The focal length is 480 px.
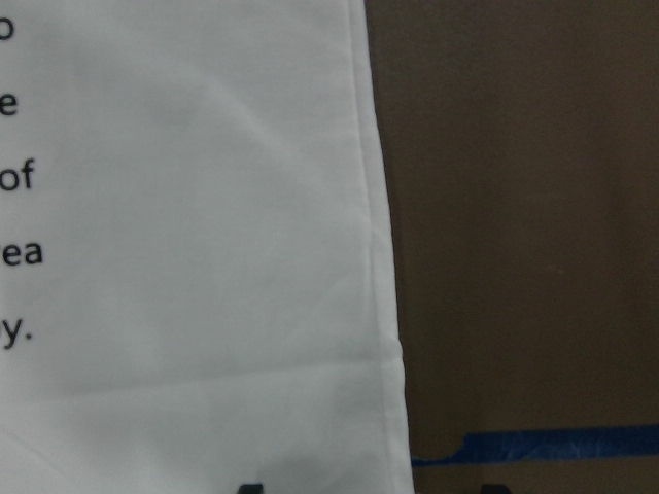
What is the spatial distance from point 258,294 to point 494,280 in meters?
0.075

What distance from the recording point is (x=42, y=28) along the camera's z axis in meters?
0.142

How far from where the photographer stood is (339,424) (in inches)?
5.87

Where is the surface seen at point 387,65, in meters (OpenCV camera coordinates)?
(0.018, -0.057, 0.149)

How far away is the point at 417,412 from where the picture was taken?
15.2 centimetres

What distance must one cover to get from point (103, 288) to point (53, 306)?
1.6 cm

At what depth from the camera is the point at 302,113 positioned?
145 millimetres

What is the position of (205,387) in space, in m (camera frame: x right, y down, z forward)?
(-0.039, 0.044, 0.146)

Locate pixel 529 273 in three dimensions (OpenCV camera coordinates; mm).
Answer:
(64, 9, 153)

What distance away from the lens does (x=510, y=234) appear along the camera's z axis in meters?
0.152

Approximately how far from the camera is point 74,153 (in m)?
0.143

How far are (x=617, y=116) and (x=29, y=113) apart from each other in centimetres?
18.3

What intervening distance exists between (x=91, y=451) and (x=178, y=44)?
0.127m

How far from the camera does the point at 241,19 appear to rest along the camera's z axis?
0.145 metres

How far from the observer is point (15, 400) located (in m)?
0.144

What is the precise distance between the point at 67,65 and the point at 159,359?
0.093 m

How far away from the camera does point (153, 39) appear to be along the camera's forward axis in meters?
0.143
